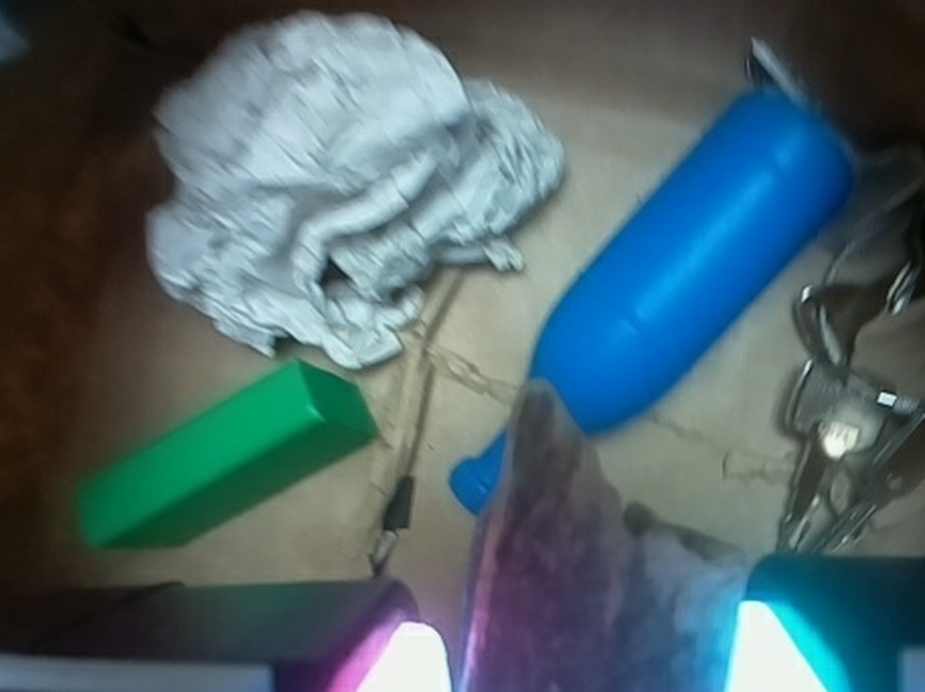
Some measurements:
Check the length of the green rectangular block at pixel (300, 417).
2.7 inches
Find the distance between the green rectangular block at pixel (300, 417) and the camera.
5.5 inches
